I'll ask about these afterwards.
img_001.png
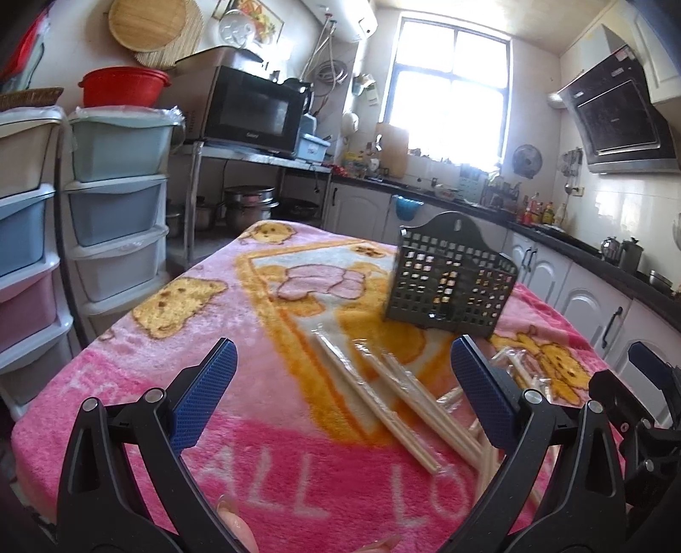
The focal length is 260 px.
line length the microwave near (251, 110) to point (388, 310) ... 79.1 cm
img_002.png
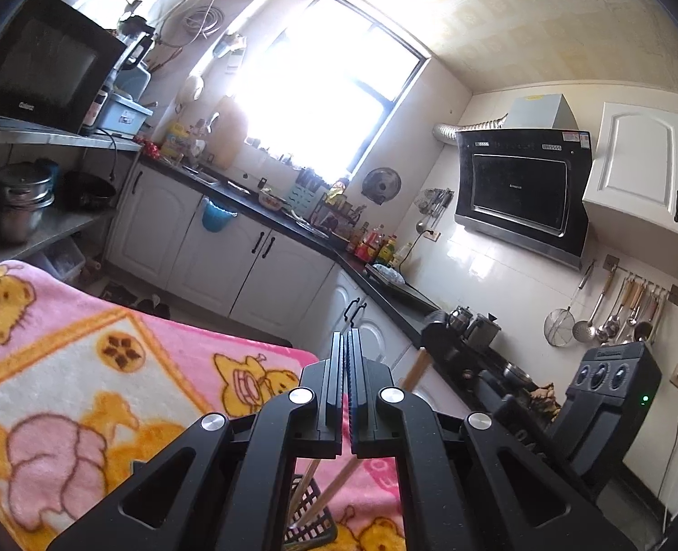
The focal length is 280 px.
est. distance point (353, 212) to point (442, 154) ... 96.2 cm
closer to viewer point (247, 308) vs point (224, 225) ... point (224, 225)
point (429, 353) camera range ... 15.4 cm
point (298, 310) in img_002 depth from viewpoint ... 162.1 cm
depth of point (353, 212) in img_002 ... 201.2 cm
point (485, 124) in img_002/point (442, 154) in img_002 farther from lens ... point (442, 154) in img_002
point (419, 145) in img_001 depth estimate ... 202.5 cm
